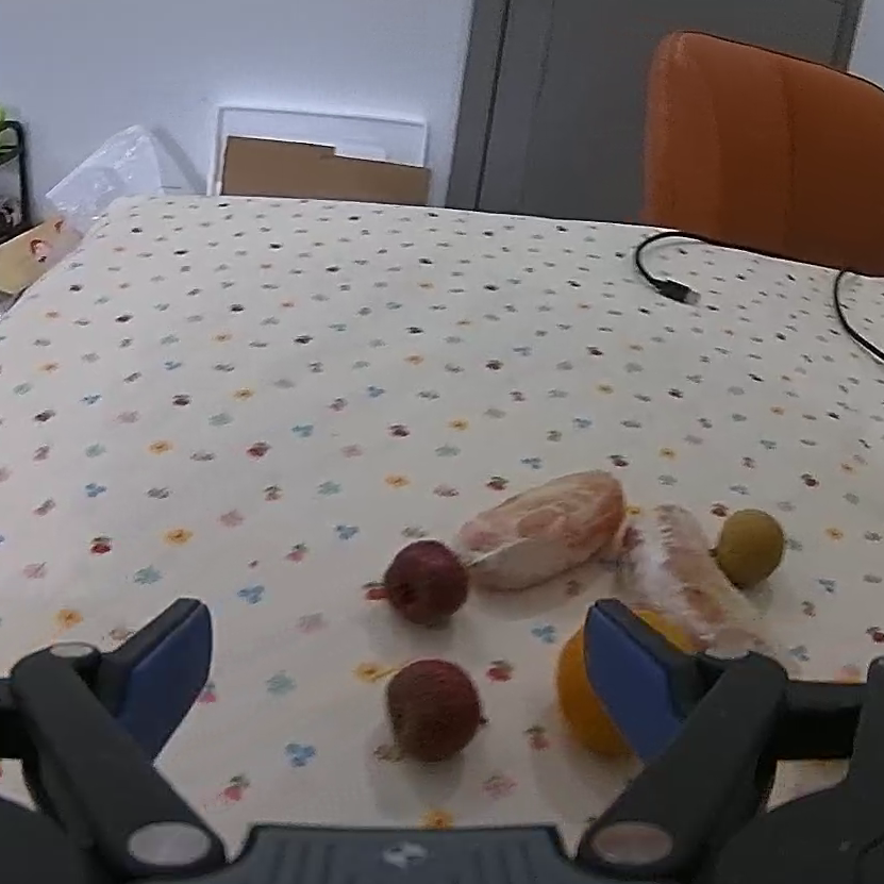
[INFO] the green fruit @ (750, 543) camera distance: 25 cm
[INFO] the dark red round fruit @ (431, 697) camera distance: 18 cm
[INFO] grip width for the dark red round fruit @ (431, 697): 2 cm
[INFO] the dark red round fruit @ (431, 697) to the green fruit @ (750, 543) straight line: 13 cm
